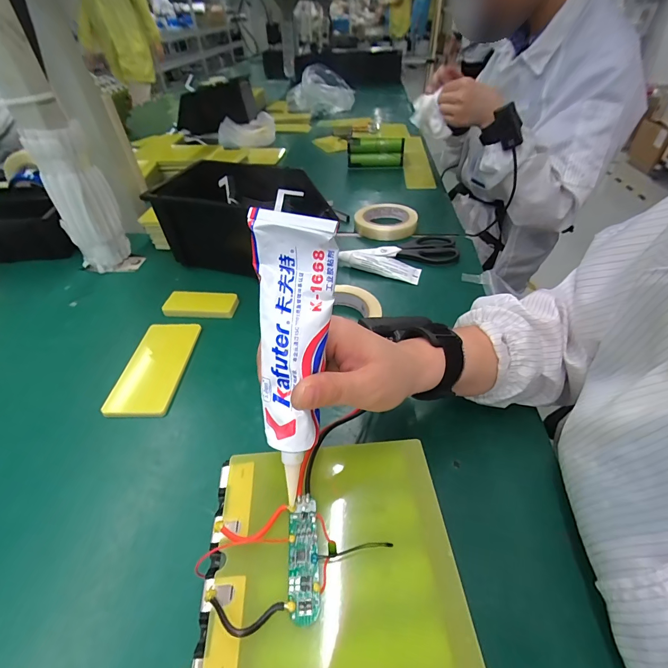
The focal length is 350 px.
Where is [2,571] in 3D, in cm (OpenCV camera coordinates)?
(-25.9, 18.6, 27.4)

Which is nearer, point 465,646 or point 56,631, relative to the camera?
point 465,646

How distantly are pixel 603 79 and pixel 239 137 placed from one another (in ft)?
2.738

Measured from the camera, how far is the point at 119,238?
0.563 m

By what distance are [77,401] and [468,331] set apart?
42.3 centimetres

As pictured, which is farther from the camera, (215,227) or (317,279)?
(215,227)

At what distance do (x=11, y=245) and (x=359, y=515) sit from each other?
0.691 metres

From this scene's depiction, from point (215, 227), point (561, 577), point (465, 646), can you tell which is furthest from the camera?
point (215, 227)

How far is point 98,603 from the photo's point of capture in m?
0.259

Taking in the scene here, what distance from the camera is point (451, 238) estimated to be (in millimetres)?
593

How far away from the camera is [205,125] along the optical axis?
3.880 ft

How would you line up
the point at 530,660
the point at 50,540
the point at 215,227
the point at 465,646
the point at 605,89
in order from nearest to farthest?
the point at 465,646 → the point at 530,660 → the point at 50,540 → the point at 215,227 → the point at 605,89

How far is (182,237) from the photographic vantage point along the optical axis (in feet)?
1.780

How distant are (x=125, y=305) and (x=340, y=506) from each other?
1.466 ft

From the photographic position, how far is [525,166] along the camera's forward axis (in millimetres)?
654

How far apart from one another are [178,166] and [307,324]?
84.3 cm

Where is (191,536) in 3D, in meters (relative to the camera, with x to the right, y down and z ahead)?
(-0.117, 0.166, 0.288)

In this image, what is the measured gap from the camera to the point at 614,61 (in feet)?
2.016

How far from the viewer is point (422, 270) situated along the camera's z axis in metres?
0.541

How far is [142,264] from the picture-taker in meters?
0.587

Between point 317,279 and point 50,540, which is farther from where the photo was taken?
point 50,540

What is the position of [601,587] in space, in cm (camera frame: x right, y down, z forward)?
(17.2, 16.3, 22.6)

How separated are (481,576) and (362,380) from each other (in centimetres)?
18.5
